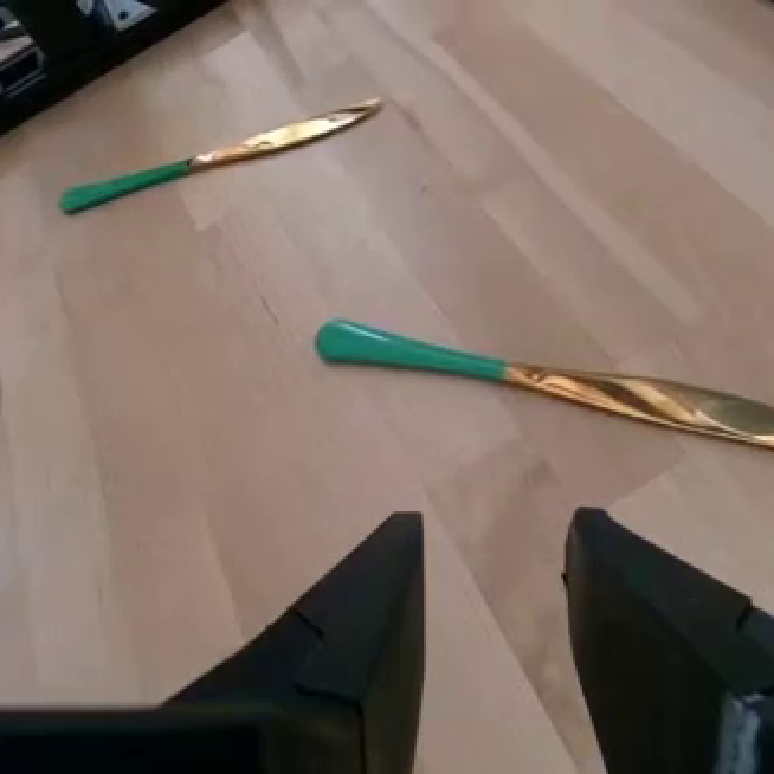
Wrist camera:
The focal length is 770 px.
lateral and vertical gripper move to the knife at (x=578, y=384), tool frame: 5.3 cm to the right, 4.0 cm down
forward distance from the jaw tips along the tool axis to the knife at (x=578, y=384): 20.9 cm
